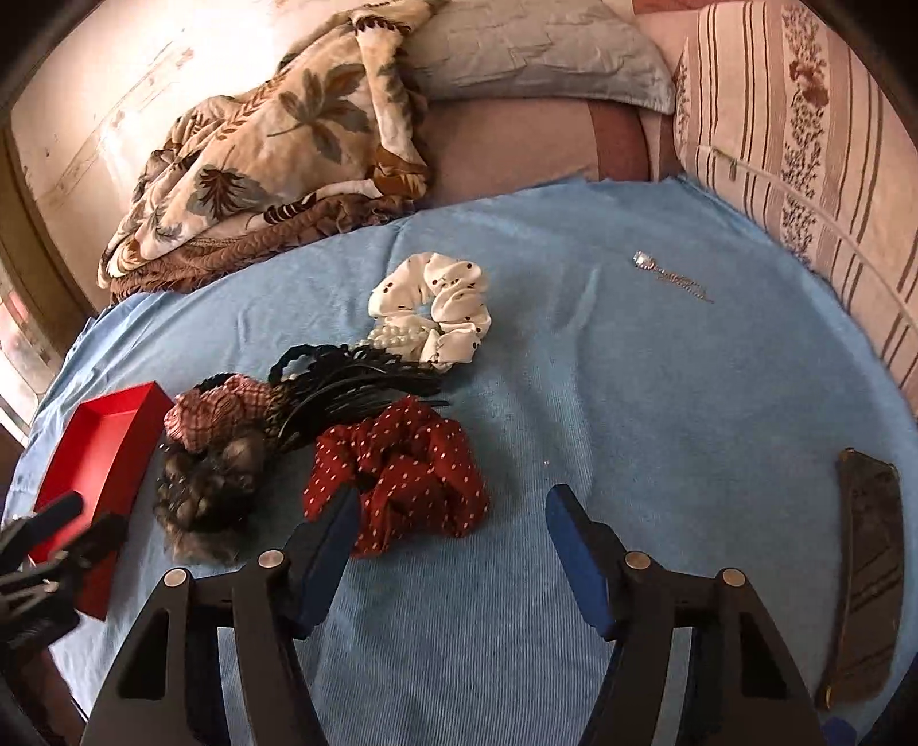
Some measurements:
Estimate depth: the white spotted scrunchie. 8.0 inches
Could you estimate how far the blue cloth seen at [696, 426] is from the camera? 6.6 inches
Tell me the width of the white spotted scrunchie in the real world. 3.2 inches
